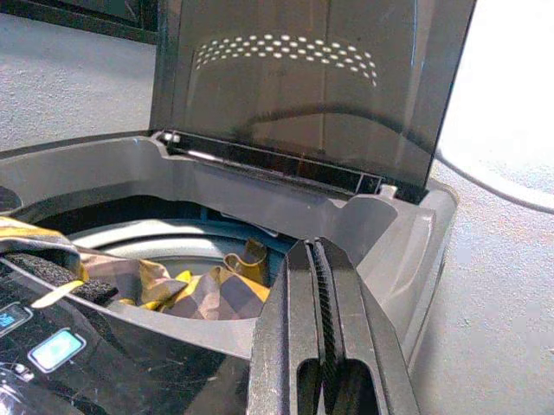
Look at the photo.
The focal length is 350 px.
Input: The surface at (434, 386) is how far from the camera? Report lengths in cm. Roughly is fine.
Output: 57 cm
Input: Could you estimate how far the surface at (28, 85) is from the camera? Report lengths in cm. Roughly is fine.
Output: 55 cm
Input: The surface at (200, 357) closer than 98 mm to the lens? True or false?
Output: false
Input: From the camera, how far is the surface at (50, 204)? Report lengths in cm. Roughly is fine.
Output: 43 cm
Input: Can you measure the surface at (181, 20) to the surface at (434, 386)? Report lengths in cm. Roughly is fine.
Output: 68 cm
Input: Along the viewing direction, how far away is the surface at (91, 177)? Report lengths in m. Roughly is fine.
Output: 0.47 m
